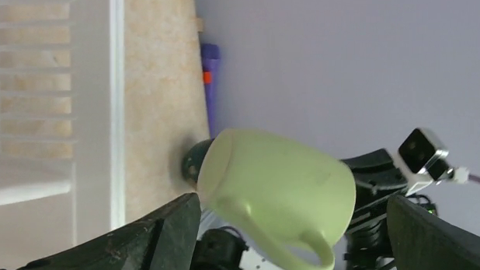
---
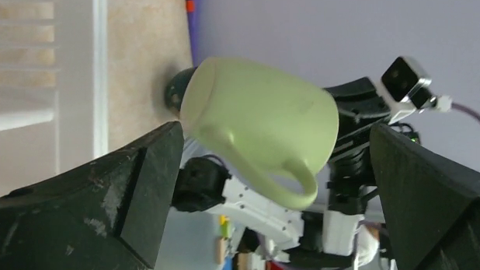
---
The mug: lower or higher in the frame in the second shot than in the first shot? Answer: higher
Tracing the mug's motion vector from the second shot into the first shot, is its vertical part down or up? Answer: down
